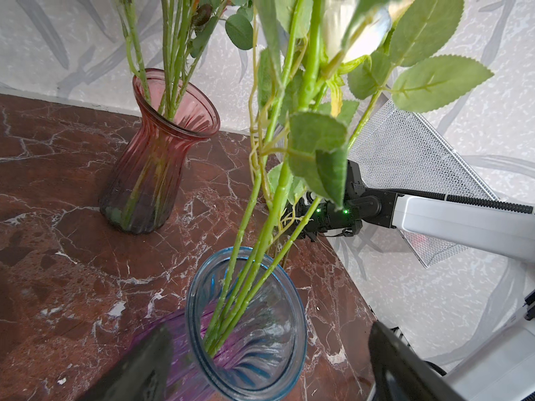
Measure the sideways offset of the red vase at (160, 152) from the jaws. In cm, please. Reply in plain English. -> Centering the tool tip on the red vase at (160, 152) calls for a sideways translation of 13.4 cm left.
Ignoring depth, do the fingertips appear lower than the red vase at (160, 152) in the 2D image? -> Yes.
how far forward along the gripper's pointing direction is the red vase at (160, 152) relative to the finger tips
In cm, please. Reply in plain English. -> Along the gripper's pointing direction, the red vase at (160, 152) lies ahead of the fingertips by 21.7 cm.
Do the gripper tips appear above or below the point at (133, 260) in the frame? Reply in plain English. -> In the frame, the gripper tips are below the point at (133, 260).
